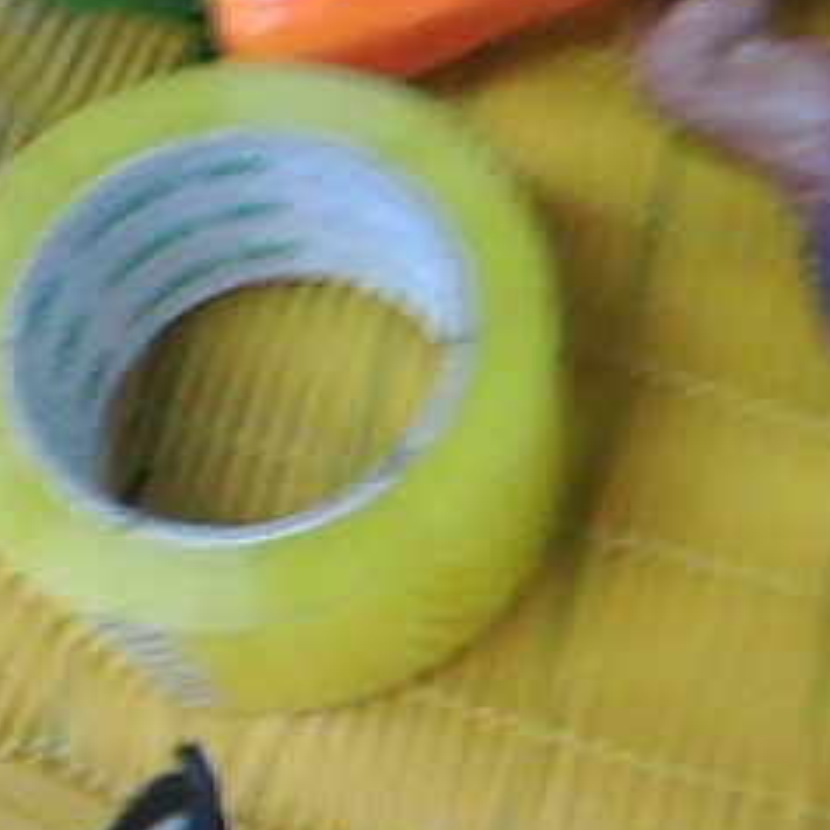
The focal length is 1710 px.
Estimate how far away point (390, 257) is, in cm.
32.8
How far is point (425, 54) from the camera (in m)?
0.357
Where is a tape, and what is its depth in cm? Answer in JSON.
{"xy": [204, 183], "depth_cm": 32.1}
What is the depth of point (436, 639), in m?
0.305
